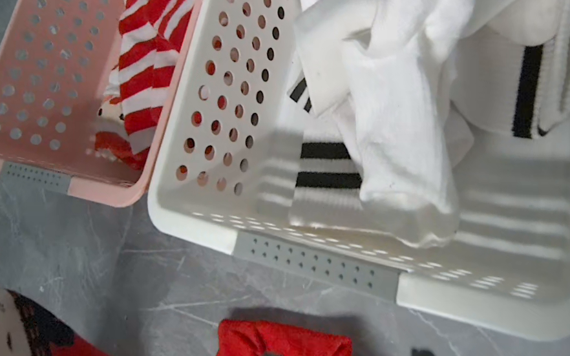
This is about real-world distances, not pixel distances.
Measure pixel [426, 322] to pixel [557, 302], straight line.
about 10.6 cm
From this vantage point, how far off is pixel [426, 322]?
about 23.8 cm
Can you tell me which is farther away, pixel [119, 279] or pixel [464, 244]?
pixel [119, 279]
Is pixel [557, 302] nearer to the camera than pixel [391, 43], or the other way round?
pixel [557, 302]
